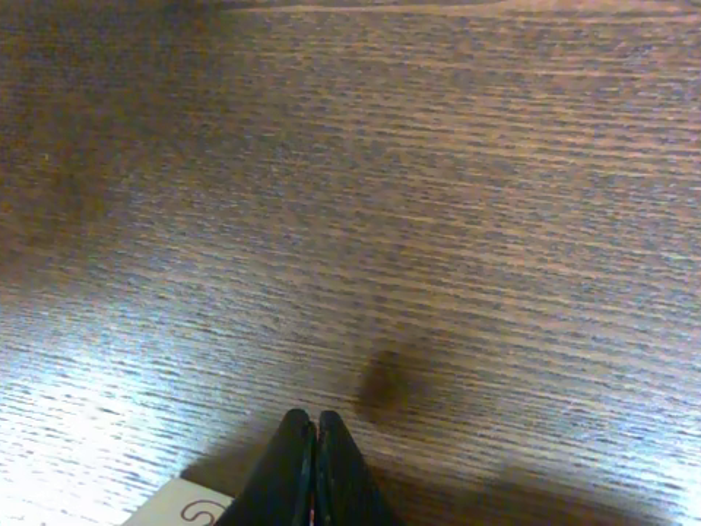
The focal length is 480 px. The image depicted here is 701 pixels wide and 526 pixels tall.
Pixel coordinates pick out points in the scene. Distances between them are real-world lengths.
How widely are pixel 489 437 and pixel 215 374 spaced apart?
0.064 metres

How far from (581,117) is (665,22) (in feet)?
0.065

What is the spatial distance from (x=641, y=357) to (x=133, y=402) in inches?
4.56

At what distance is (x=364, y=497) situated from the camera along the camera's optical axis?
0.061m

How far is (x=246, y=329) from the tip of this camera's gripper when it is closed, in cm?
2.9

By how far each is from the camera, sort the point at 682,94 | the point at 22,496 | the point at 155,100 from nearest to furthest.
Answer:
1. the point at 682,94
2. the point at 155,100
3. the point at 22,496

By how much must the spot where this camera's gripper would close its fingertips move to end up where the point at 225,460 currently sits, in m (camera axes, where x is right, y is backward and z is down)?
(-0.023, -0.020, 0.015)

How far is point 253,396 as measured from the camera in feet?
0.366

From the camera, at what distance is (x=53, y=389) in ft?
0.408

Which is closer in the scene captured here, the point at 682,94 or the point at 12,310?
the point at 682,94

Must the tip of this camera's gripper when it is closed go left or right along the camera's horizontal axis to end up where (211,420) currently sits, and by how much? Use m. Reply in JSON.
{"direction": "left", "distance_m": 0.026}

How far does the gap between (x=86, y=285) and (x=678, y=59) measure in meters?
0.137

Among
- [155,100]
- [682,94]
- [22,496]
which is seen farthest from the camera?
[22,496]

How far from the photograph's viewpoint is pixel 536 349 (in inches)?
3.84

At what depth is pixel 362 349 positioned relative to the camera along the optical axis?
10.5 centimetres

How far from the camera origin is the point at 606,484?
0.320 feet

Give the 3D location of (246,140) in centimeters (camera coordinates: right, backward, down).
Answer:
(-2.4, -10.5, -2.8)

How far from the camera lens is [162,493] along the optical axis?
112 millimetres

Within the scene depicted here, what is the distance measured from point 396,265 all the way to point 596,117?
4.6cm

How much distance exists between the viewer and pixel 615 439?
96 mm

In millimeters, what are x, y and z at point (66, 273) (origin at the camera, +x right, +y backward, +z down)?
(-76, -120, 3)

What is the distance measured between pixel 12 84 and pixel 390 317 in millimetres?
115

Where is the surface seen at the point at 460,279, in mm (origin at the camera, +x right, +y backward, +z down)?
(22, -99, 3)

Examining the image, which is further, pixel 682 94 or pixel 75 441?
pixel 75 441

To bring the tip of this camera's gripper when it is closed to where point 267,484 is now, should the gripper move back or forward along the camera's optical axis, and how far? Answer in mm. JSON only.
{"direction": "back", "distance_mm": 31}

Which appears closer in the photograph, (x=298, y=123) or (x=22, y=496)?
(x=298, y=123)

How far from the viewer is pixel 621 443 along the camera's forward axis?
0.096 m
